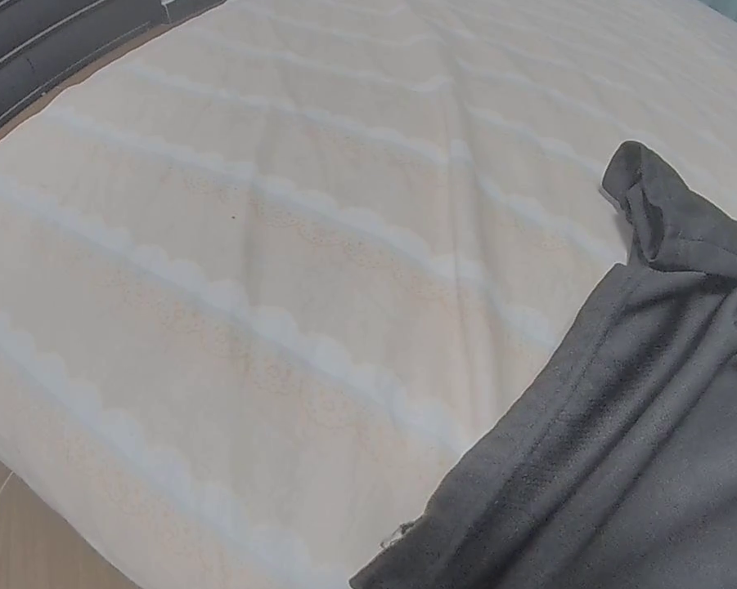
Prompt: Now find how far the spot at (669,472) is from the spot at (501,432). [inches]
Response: 3.0

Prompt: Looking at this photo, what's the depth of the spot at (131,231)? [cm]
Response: 23.2

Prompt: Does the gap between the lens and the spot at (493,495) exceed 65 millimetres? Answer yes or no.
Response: yes

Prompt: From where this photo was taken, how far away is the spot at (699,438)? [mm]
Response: 143

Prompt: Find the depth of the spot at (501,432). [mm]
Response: 143

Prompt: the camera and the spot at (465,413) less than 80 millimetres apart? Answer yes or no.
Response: no

